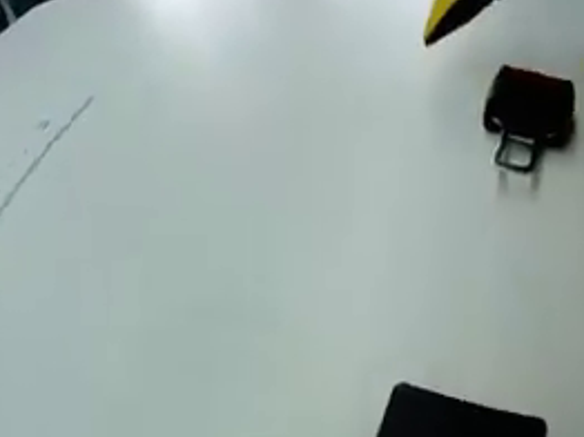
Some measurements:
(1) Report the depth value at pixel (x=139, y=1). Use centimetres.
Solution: The depth is 59.3 cm.
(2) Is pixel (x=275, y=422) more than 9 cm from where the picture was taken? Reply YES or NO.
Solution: YES
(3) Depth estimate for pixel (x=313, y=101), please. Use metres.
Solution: It's 0.306 m away.
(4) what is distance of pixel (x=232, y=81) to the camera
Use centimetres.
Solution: 34.8 cm from the camera.
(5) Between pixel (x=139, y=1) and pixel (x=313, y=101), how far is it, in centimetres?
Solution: Looks like 43.7 cm.
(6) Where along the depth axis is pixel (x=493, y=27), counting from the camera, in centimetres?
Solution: It's about 35.1 cm away.
